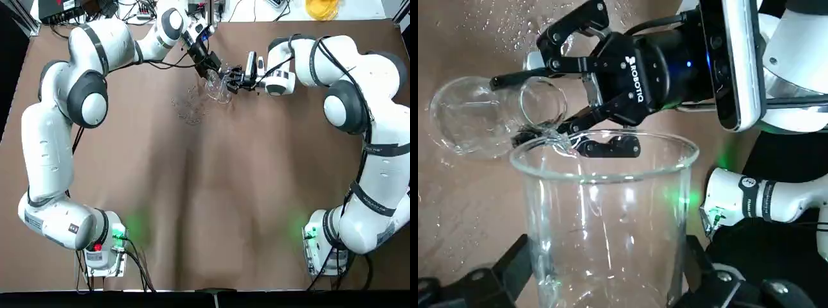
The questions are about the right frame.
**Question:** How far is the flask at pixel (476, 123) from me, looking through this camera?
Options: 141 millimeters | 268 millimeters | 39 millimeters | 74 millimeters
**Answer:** 268 millimeters

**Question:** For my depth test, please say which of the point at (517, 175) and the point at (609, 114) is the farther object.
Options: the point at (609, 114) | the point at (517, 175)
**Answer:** the point at (517, 175)

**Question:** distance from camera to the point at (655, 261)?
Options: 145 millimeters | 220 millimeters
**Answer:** 145 millimeters

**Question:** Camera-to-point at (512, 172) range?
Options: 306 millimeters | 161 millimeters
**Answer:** 306 millimeters

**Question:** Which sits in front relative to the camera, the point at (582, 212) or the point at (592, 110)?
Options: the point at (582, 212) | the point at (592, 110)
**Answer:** the point at (582, 212)

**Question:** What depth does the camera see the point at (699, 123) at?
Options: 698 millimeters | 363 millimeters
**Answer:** 698 millimeters

